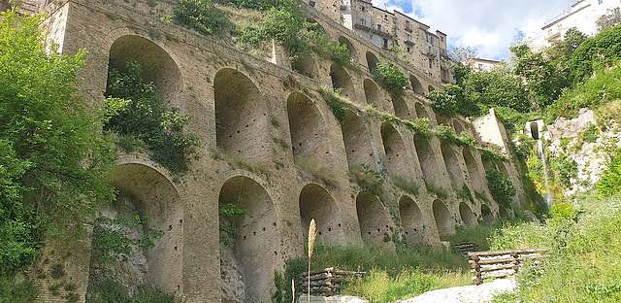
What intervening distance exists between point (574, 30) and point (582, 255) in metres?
43.9

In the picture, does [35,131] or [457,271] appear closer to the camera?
[35,131]

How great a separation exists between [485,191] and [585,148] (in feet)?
24.4

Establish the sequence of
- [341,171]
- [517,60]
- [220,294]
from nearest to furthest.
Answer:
[220,294] → [341,171] → [517,60]

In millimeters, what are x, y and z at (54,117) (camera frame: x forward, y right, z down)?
(8727, -4445, -582)

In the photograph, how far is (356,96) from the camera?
26375mm

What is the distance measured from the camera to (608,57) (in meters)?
37.8

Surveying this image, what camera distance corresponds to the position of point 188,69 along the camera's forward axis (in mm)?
15461

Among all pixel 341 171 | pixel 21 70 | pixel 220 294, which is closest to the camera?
pixel 21 70

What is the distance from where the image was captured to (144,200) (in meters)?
13.3

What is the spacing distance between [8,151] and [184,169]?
5.46m

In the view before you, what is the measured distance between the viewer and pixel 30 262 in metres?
9.16

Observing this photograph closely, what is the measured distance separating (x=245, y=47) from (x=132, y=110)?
11.7 m

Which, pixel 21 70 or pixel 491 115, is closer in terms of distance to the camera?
pixel 21 70

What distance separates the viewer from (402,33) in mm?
50062

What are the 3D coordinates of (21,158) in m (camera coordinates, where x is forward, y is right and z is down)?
(8.54, -4.91, 0.12)

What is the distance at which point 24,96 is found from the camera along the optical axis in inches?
334

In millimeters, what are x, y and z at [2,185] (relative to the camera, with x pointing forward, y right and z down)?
(7840, -4811, 538)

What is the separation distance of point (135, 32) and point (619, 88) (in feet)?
92.1

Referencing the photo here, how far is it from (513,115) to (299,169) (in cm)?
2653

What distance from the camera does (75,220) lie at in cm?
988

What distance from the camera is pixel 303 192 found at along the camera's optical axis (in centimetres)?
1770

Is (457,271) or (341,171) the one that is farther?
(341,171)
